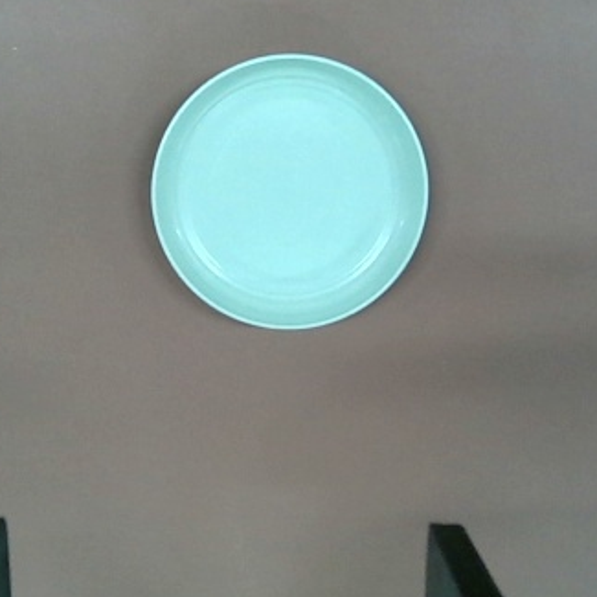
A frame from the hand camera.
From the camera's perspective on the wrist, up or down to point at the pale mint green plate at (289, 175)? -> up
find the forward offset of the pale mint green plate at (289, 175) from the fingertips along the tool axis
(in cm) Digits only. -> 37.6
Give the lateral move that would center the gripper on the pale mint green plate at (289, 175). (in cm) Digits only. Positive means right. -> +2.8
